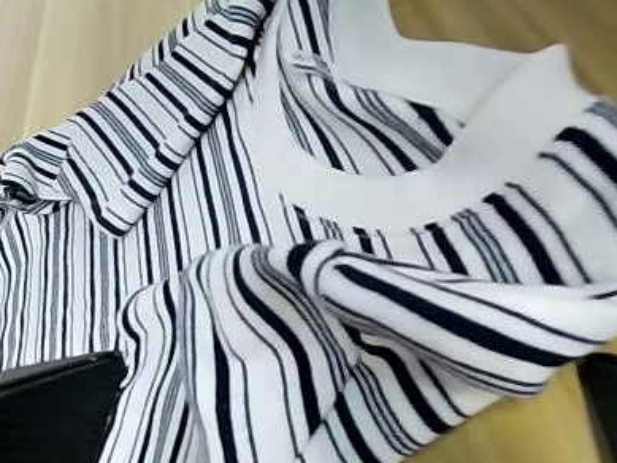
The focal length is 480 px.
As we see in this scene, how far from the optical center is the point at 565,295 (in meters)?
0.08

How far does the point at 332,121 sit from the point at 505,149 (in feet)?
0.20

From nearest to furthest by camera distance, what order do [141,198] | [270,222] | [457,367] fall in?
[457,367] < [270,222] < [141,198]

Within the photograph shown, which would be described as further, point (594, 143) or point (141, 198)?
point (141, 198)

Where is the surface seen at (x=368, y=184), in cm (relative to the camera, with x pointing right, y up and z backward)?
(1.6, 1.2, -13.0)

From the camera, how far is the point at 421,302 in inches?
3.34

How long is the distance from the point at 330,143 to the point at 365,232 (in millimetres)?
37

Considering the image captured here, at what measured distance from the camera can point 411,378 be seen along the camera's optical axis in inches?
3.78

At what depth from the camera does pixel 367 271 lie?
9.1cm

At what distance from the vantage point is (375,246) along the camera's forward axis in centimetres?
11.8

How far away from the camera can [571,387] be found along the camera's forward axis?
8.3 centimetres

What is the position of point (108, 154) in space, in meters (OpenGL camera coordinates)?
(-0.091, 0.034, -0.238)

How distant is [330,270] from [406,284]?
15 millimetres

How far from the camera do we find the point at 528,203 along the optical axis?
97mm

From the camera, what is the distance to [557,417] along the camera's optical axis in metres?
0.08

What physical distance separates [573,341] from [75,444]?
86 mm

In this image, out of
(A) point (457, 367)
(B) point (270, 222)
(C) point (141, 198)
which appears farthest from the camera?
(C) point (141, 198)

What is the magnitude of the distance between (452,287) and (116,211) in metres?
0.17

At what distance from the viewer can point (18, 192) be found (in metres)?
0.28

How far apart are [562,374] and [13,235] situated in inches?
10.66

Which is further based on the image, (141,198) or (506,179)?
(141,198)

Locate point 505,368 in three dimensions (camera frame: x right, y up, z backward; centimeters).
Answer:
(3.6, -2.5, -8.2)

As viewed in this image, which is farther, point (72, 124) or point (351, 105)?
point (72, 124)
